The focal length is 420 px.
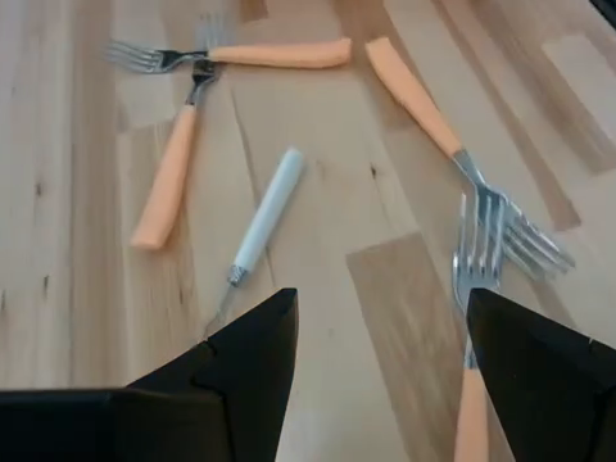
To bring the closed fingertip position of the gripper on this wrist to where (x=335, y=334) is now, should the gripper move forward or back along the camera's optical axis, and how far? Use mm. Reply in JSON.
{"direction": "forward", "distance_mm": 110}

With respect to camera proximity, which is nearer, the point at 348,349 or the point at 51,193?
the point at 348,349

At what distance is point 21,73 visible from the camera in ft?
1.20

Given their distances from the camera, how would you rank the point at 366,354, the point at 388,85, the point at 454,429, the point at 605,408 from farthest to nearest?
the point at 388,85 > the point at 366,354 > the point at 454,429 > the point at 605,408

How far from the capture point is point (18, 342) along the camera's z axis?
25.2 centimetres

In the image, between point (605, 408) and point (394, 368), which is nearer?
point (605, 408)

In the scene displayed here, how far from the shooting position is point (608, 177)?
226 mm

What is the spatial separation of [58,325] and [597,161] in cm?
33.2

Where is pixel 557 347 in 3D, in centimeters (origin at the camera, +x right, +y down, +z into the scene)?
(4.3, 2.0, 6.8)

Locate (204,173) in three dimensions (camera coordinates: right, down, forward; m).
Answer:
(-0.067, -0.038, 0.282)

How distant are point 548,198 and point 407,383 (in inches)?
5.24

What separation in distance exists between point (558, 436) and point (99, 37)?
0.42 metres

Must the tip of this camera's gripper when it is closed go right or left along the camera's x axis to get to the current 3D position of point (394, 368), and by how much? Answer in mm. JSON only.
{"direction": "right", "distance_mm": 24}

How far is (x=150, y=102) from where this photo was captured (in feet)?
1.06

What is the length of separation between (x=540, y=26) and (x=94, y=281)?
0.35m

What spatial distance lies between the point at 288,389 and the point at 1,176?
1.030 ft

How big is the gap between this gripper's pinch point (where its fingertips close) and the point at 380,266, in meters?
0.12

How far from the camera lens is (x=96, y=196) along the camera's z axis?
29.0 cm

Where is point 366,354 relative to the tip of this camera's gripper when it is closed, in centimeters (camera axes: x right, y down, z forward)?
(1.0, 4.3, 10.3)

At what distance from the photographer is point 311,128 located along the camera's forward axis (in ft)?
0.93

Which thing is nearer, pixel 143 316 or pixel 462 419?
pixel 462 419

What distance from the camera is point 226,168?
0.28 meters

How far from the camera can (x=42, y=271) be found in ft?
0.89

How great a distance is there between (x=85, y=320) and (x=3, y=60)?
0.875 feet

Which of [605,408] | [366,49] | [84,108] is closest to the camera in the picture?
[605,408]

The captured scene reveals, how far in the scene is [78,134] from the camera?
32.0 cm

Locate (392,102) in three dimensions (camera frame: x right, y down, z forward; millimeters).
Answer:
(58, -88, 281)
